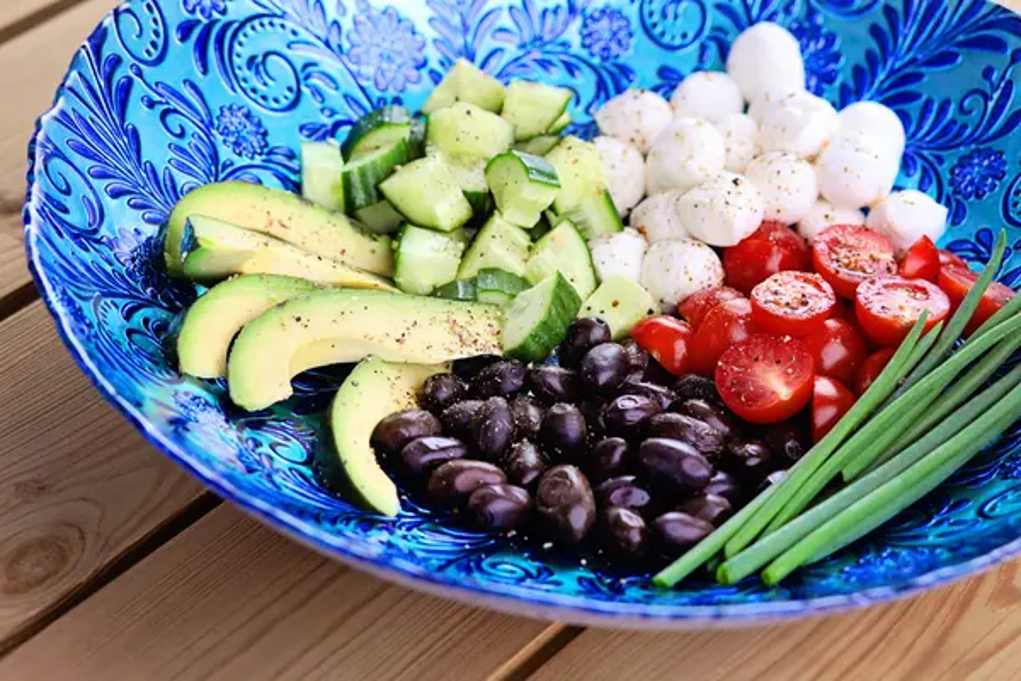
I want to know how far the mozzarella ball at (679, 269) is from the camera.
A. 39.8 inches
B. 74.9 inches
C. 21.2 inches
C. 21.2 inches
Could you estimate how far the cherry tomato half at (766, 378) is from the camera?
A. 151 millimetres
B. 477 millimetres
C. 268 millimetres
B. 477 millimetres
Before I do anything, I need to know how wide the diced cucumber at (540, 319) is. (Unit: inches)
0.7 inches.
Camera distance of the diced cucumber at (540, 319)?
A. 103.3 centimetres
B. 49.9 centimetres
B. 49.9 centimetres
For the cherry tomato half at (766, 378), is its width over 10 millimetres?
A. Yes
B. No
A. Yes
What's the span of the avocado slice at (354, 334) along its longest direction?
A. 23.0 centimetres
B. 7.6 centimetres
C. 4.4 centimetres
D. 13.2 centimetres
B. 7.6 centimetres
